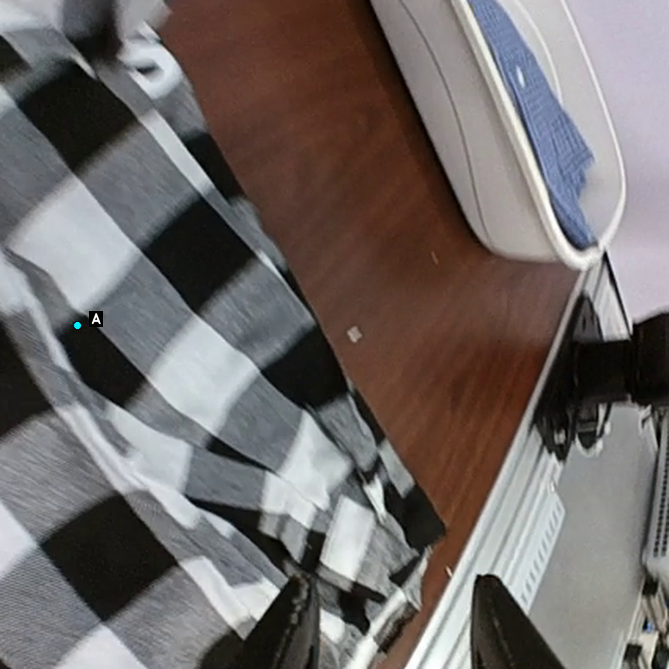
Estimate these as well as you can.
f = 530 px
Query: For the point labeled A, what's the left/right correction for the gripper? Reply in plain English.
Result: Approximately 0.114 m to the left.
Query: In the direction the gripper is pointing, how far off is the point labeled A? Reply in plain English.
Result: Roughly 0.089 m ahead of the tips.
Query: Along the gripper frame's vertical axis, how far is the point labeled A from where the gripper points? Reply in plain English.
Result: Around 0.017 m up, I think.
